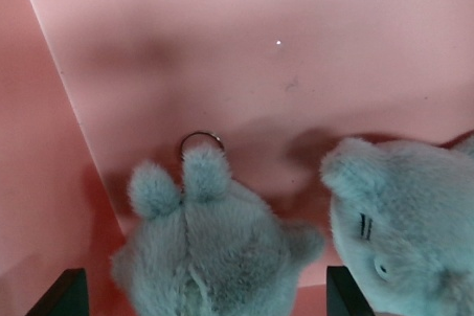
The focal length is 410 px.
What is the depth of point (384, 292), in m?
0.157
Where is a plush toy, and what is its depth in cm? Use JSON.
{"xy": [208, 267], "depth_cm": 17.0}
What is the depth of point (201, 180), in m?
0.182
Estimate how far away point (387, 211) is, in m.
0.159
